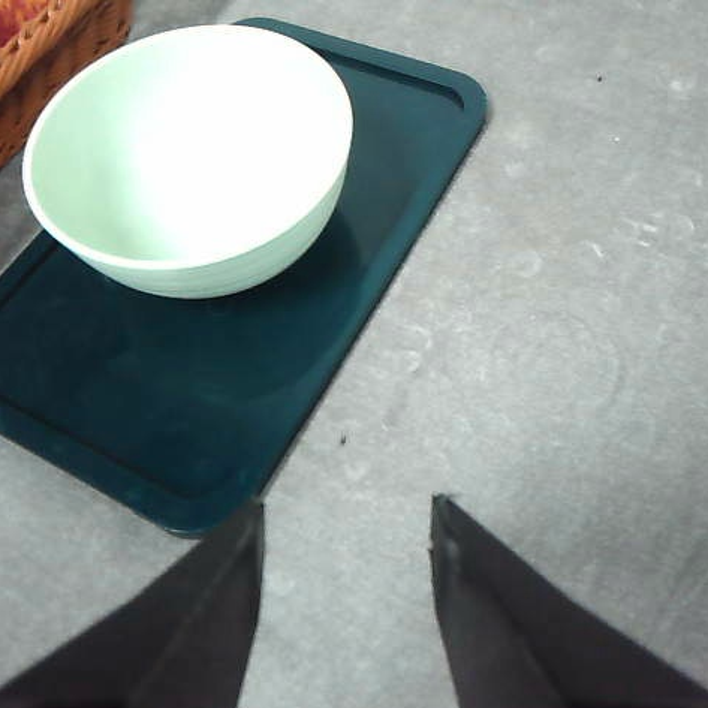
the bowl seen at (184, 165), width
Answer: 13.0cm
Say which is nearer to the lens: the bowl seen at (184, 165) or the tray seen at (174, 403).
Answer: the tray
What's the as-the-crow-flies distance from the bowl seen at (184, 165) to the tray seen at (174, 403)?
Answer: 12.1cm
